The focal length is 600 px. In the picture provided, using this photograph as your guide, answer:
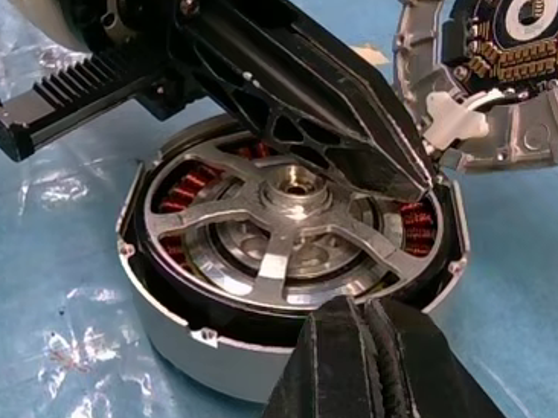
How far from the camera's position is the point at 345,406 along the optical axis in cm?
6.7

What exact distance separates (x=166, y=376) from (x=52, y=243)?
0.212 feet

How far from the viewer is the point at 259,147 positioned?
17.4cm

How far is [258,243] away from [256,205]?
0.01m

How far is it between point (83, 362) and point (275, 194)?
2.78 inches

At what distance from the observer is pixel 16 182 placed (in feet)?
0.70

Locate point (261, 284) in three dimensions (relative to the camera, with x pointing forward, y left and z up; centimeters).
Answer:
(13.0, 0.4, -1.7)

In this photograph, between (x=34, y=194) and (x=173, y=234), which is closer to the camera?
(x=173, y=234)

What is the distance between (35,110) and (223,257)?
5.5 cm

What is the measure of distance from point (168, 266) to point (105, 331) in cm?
4.8

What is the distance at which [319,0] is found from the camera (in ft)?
1.06

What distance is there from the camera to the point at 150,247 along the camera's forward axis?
143 millimetres

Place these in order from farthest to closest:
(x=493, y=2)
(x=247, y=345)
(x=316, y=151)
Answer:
(x=493, y=2) > (x=316, y=151) > (x=247, y=345)

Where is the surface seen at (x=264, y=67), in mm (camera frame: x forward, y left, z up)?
(139, 3, 32)

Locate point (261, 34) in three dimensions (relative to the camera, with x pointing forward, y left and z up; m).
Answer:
(0.140, 0.004, 0.040)

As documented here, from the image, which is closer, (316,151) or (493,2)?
(316,151)

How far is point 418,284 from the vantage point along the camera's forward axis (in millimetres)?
133

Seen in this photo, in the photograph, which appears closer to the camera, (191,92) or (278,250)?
(278,250)

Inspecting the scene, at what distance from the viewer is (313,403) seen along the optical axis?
6.8 cm

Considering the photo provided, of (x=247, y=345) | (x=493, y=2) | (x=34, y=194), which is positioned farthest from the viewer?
(x=34, y=194)

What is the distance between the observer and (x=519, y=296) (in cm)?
18.0

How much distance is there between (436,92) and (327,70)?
0.05 meters

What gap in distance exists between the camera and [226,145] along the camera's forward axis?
0.570 ft
